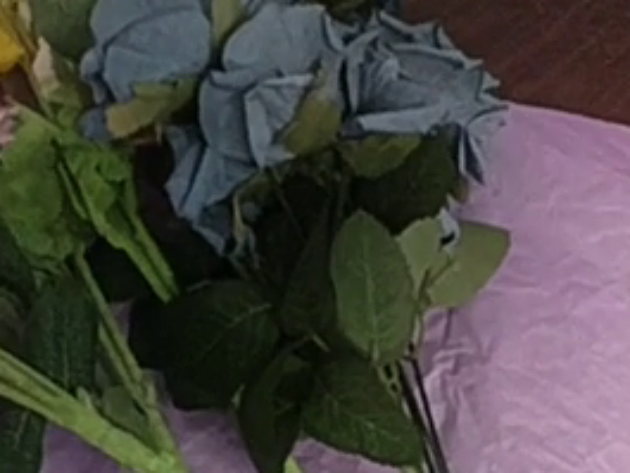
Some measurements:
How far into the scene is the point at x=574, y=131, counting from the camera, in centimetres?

38.4 centimetres

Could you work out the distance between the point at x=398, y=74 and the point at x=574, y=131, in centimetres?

11.5 centimetres

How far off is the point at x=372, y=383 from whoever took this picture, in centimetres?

25.1 centimetres

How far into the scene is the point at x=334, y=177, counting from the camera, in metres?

0.288 metres

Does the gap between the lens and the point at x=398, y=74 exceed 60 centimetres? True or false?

false

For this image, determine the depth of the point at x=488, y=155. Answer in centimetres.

37.8 centimetres

